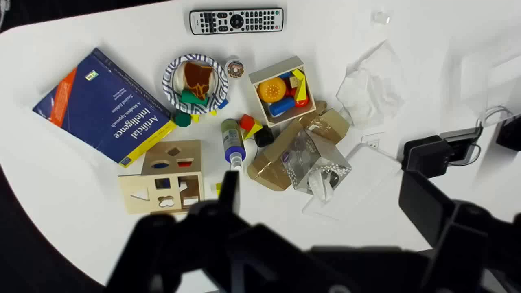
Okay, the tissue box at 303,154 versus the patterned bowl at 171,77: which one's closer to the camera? patterned bowl
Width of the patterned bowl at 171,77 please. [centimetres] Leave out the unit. 14.5
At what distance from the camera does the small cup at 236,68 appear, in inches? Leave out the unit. 27.2
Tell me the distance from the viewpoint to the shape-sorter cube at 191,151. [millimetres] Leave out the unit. 755
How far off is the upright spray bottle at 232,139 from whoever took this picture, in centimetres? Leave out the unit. 71.0
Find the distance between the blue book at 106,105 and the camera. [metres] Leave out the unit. 0.654
